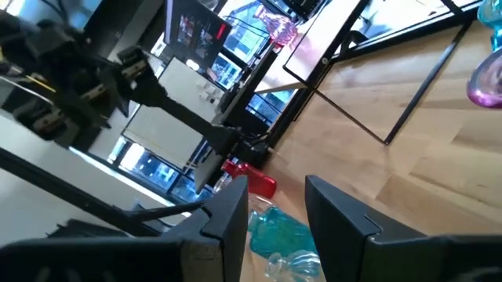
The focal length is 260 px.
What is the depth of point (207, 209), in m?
0.07
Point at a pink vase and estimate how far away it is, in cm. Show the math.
Location: (281, 27)
Endpoints: (267, 30), (284, 16)
Span in the image = √((284 - 267)² + (30 - 16)²) = 22 px
Actual span ≈ 5.2 cm
Distance from the camera = focal length · actual span / span in the image = 260 · 5.2 / 22 = 61.5 cm
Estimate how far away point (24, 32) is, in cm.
33.8
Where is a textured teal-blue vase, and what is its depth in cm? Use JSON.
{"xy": [281, 235], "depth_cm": 31.8}
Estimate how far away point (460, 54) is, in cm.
32.9
